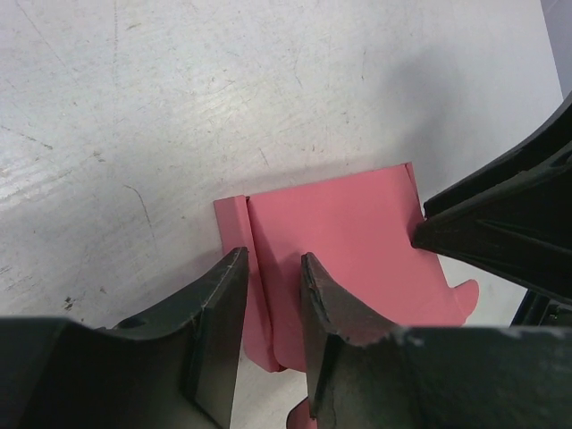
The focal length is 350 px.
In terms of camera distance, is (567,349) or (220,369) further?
(220,369)

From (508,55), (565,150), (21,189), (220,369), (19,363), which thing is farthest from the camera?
(508,55)

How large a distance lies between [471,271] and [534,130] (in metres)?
0.221

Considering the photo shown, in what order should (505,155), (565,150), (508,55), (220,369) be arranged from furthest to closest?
(508,55) → (505,155) → (565,150) → (220,369)

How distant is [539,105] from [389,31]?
0.942ft

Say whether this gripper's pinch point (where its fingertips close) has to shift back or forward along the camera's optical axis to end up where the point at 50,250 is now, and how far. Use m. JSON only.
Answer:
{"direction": "back", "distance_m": 0.020}

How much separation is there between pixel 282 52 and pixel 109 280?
14.8 cm

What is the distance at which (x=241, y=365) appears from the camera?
0.175m

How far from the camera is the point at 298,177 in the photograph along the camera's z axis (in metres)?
0.200

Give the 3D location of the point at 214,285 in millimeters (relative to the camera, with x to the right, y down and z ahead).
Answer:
(-20, 19, 101)

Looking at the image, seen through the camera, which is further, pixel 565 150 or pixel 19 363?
pixel 565 150

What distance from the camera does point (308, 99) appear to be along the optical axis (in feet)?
0.677

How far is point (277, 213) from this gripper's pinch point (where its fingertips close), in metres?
0.020

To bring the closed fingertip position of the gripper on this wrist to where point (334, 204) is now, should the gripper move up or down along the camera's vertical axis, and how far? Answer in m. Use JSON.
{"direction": "up", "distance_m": 0.024}

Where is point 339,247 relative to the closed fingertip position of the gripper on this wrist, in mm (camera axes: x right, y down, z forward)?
(31, -4, 17)

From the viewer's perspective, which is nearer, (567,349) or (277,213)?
(567,349)

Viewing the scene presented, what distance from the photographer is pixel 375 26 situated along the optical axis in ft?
0.803

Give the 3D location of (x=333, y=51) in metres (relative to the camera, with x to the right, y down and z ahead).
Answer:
(0.031, -0.105, 0.220)

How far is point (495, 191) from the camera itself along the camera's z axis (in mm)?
170

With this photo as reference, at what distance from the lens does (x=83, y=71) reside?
138mm

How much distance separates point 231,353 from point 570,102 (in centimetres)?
20.9

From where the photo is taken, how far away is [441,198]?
0.223 m

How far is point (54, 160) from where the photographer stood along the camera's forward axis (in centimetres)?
13.1

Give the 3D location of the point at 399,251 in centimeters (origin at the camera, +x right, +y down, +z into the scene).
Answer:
(6.3, 1.8, 19.2)

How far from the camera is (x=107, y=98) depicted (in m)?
0.143

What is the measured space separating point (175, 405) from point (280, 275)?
86 millimetres

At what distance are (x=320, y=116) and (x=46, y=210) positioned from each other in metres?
0.149
